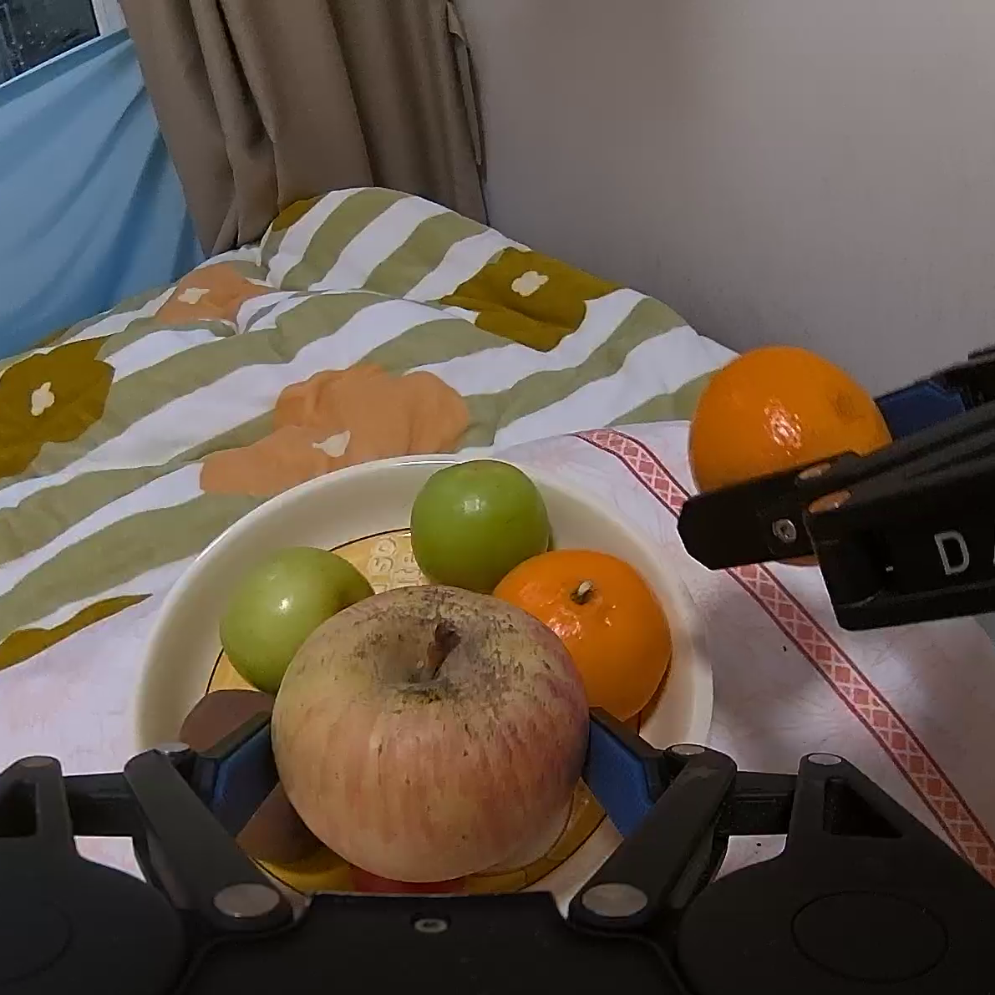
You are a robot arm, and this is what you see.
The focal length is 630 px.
- Edge to edge, how wide is the russet apple, in millimeters?
- Around 65 millimetres, I'd say.
- Distance from camera: which is greater, the russet apple or the tangerine?
- The farther one is the tangerine.
- Compute the depth of the cream bowl in camera coordinates. [millimeters]
- Estimated at 188 millimetres.
- what is distance between the tangerine at pixel [589, 627] and the russet apple at pixel [434, 728]
[millimeters]
- Just about 79 millimetres.
